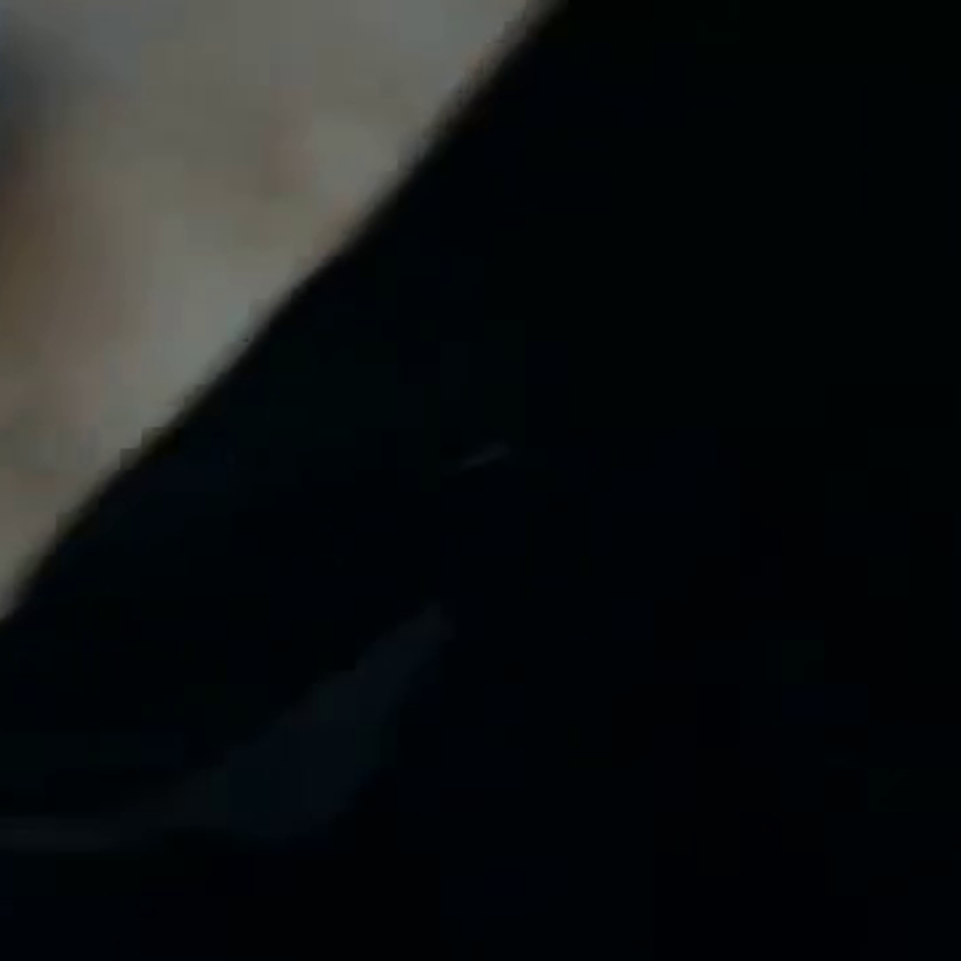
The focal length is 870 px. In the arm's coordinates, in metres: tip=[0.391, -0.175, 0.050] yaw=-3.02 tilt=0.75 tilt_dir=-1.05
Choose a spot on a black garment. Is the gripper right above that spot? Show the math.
Black garment: pixel (724, 585)
Where the gripper would land: (690, 673)
Offset right in the picture ≈ 0.007 m
Offset up in the picture ≈ 0.015 m
Picture right, in the arm's axes = (cos(yaw), sin(yaw)) = (cos(-3.02), sin(-3.02)) = (-0.993, -0.121)
Picture up, in the arm's axes = (-sin(yaw), cos(yaw)) = (0.121, -0.993)
Move = offset right × picture right + offset up × picture up = 0.007 × (-0.993, -0.121) + 0.015 × (0.121, -0.993) = (-0.005, -0.016) m
Target = tip + move = (0.391, -0.175) + (-0.005, -0.016) = (0.386, -0.191) m
Length of the move = √((-0.005)² + (-0.016)²) = 0.017 m
Lined up (within 0.02 m)? 0.017 < 0.02, so yes
